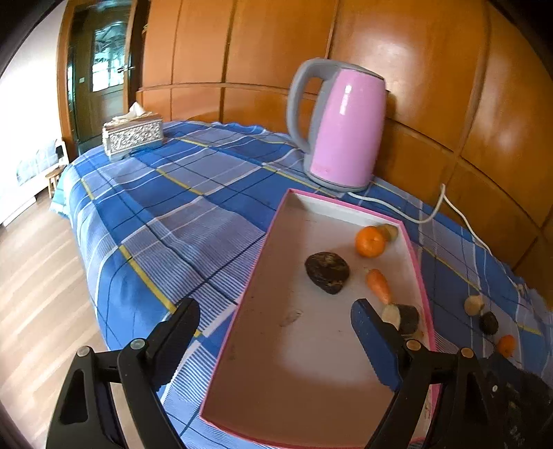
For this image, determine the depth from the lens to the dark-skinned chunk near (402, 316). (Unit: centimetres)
Roughly 16 centimetres from the viewpoint.

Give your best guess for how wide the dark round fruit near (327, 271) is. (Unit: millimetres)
Maybe 48 millimetres.

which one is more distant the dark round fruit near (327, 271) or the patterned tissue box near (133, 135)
The patterned tissue box.

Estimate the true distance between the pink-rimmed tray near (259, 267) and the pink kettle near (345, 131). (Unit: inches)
roughly 11 inches

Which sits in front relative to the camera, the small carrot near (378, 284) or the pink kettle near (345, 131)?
The small carrot is in front.

